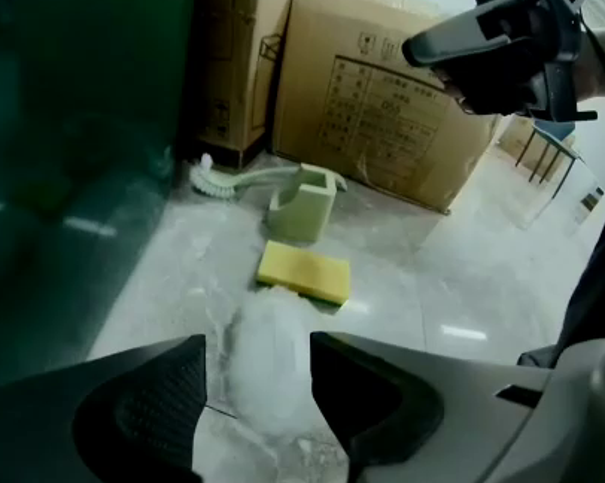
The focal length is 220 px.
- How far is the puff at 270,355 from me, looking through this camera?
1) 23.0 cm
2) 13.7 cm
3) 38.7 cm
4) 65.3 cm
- 1
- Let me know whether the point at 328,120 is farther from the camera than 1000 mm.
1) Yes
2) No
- 2
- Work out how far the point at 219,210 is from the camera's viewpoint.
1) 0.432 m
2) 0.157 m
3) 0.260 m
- 1
